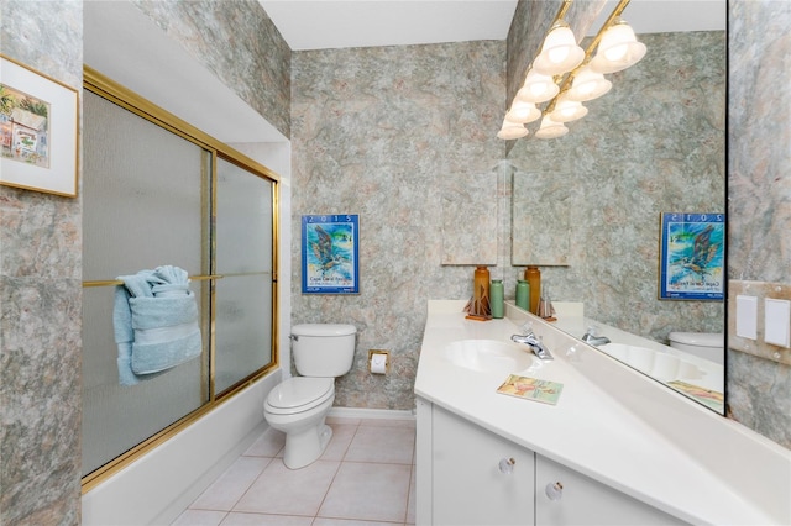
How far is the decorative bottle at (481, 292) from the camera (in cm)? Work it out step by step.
Endpoints: (484, 266), (480, 317)
Physical size ≈ 34.5 cm
Apparent size = √((484 − 480)² + (317 − 266)²) = 51 px
Focal length ≈ 320 px
Distance from the camera = focal length × physical size / apparent size = 320 × 34.5 / 51 = 216.5 cm
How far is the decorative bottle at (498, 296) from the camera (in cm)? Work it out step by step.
Endpoints: (496, 279), (497, 318)
Physical size ≈ 25.5 cm
Apparent size = √((497 − 496)² + (318 − 279)²) = 39 px
Distance from the camera = focal length × physical size / apparent size = 320 × 25.5 / 39 = 209.2 cm
